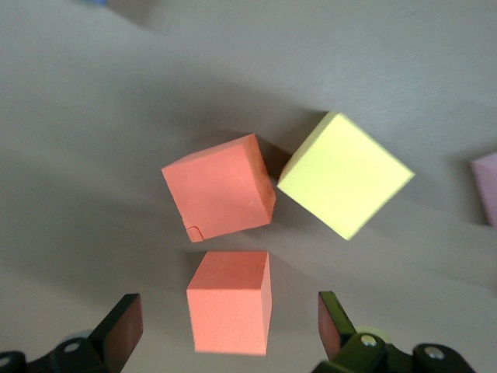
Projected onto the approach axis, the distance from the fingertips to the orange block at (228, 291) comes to six centimetres.
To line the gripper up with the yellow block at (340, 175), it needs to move seven centimetres to the right.
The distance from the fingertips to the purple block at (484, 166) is twenty centimetres.
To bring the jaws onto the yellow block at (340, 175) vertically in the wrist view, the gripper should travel six centimetres up.
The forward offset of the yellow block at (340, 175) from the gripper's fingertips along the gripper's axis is three centimetres.
